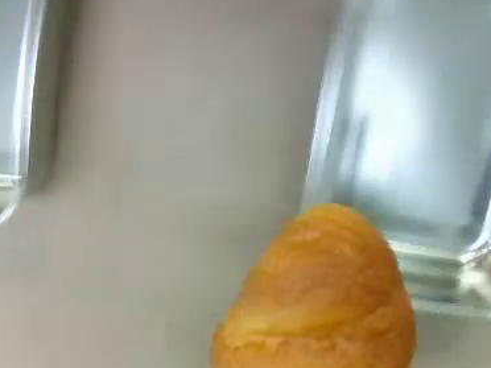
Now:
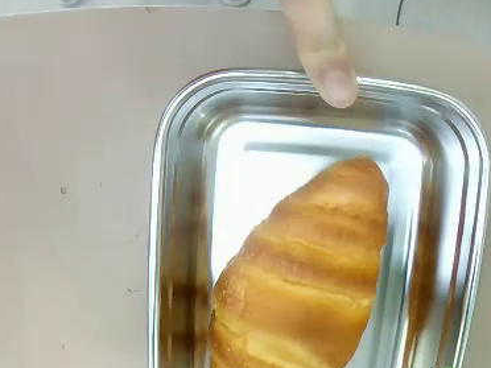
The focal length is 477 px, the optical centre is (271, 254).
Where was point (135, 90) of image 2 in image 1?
out of view
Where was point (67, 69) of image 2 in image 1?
out of view
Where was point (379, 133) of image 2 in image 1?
out of view
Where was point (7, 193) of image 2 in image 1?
out of view
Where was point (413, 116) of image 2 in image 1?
out of view
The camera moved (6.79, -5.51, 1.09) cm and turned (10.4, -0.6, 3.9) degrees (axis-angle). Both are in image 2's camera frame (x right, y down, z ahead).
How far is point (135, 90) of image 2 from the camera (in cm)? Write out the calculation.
Match in image 1: out of view, so can't triangulate
Depth by eye: about 21.7 cm
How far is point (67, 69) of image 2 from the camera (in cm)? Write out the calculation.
Match in image 1: out of view, so can't triangulate
Depth by eye: about 21.5 cm
